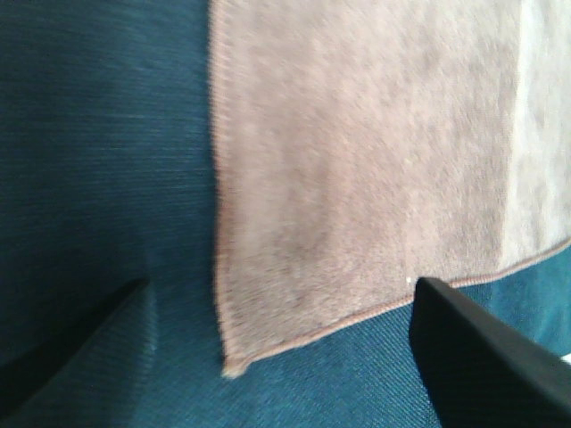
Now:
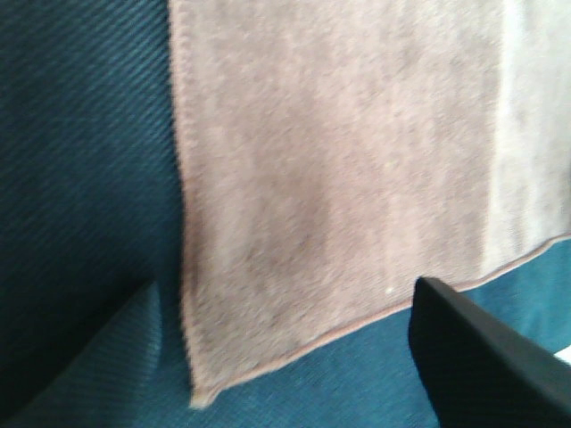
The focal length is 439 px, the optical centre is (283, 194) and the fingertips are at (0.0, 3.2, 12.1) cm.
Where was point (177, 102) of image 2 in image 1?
[214, 101]
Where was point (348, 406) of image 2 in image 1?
[368, 388]
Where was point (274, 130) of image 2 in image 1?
[302, 127]
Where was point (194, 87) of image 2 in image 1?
[231, 88]
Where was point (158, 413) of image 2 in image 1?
[194, 383]
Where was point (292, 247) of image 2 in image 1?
[316, 235]
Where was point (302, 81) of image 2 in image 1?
[328, 83]
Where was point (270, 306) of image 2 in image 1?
[295, 288]
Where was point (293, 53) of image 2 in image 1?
[320, 57]
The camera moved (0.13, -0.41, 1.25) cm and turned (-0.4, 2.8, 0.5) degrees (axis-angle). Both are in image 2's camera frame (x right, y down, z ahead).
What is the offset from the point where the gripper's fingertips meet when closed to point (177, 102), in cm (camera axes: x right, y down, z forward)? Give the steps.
Same point in image 1: (214, 101)
Lens distortion: small
With the camera's turn undone = (214, 101) rotated by (0.4, -2.8, -0.5) degrees = (191, 98)
Disparity in x = 191 - 177 = 14 px
Pixels from centre = 191 - 283 = -92 px
Depth = (focal length * move right - pixels from centre * move ahead) / disparity = (439 * 0.13 - (-92) * 1.25) / 14 = (57.07 - (-115)) / 14 = 172.07 / 14 = 12.3 cm
Right of the camera = (x - centre x) * depth / focal length = (177 - 283) * 12.3 / 439 = -3.0 cm
Down from the camera = (y - centre y) * depth / focal length = (102 - 194) * 12.3 / 439 = -2.6 cm
From the fingertips = (right, down, depth) - fingertips = (-3.0, -2.6, 12.3) - (0.0, 3.2, 12.1) = (-3.0, -5.8, 0.2) cm
If I closed now, would that point be between the fingertips? no
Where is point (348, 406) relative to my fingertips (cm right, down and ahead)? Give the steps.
Same point in image 1: (368, 388)
Lens distortion: small
With the camera's turn undone = (368, 388) rotated by (0.4, -2.8, -0.5) degrees = (347, 382)
Disparity in y = 382 - 406 = -24 px
Pixels from centre = 382 - 194 = 188 px
Depth = (focal length * move down - pixels from centre * move ahead) / disparity = (439 * (-0.41) - 188 * 1.25) / (-24) = (-179.99 - 235) / (-24) = -414.99 / (-24) = 17.3 cm
Right of the camera = (x - centre x) * depth / focal length = (348 - 283) * 17.3 / 439 = 2.6 cm
Down from the camera = (y - centre y) * depth / focal length = (406 - 194) * 17.3 / 439 = 8.4 cm
From the fingertips = (right, down, depth) - fingertips = (2.6, 8.4, 17.3) - (0.0, 3.2, 12.1) = (2.6, 5.2, 5.2) cm
If I closed now, would that point be between the fingertips? no
